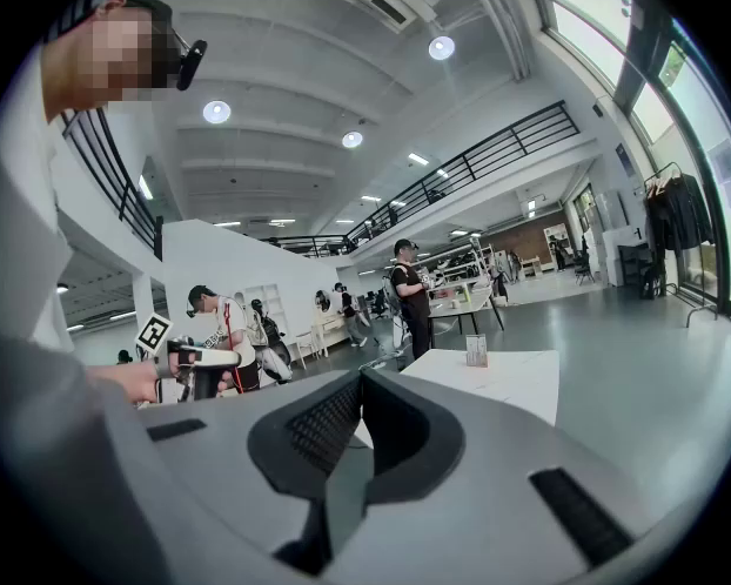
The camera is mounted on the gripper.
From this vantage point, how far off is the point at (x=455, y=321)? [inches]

143.0 in

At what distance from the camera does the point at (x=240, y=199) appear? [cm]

514.0 cm

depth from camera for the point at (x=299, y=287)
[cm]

410.7 cm

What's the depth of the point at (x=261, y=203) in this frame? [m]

5.755 m

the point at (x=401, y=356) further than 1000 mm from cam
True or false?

True

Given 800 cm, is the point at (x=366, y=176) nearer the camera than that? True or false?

True

